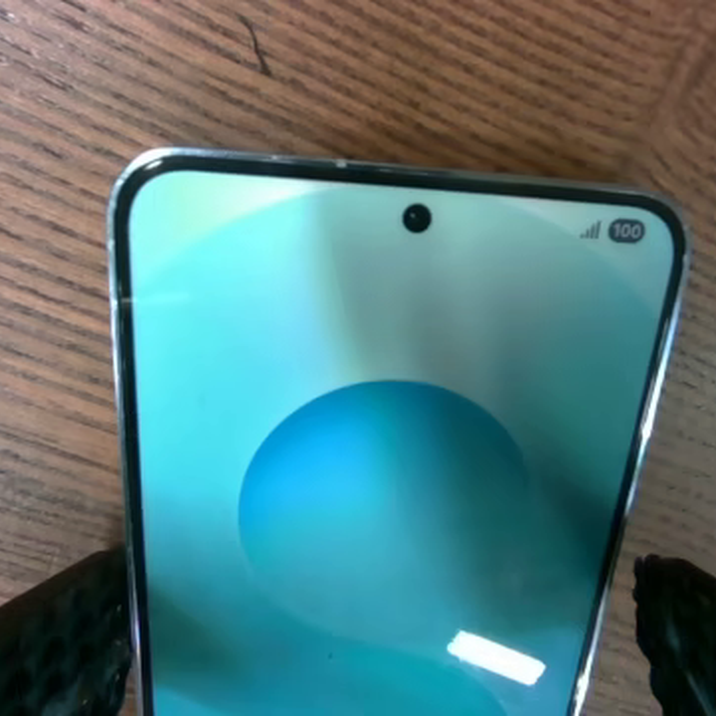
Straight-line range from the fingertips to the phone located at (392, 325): 4.2 cm.
